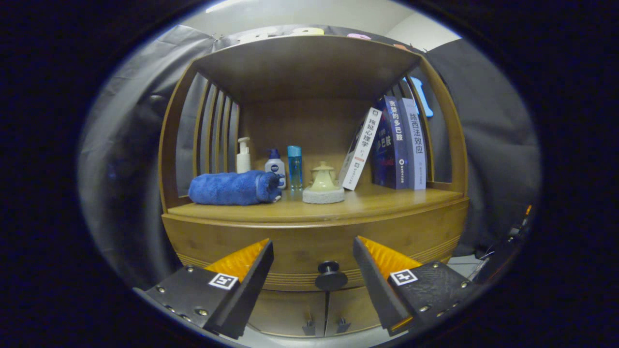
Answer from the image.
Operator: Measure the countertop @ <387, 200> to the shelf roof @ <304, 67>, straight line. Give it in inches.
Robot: approximately 16.1 inches
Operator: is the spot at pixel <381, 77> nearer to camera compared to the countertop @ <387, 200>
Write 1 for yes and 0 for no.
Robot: 0
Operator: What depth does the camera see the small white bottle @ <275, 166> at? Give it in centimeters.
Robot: approximately 46.4 centimeters
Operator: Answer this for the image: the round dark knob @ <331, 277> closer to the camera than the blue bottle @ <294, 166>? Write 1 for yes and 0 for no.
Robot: 1
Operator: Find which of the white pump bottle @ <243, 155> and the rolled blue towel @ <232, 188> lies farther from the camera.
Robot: the white pump bottle
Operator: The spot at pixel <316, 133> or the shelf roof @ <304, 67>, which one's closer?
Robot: the shelf roof @ <304, 67>
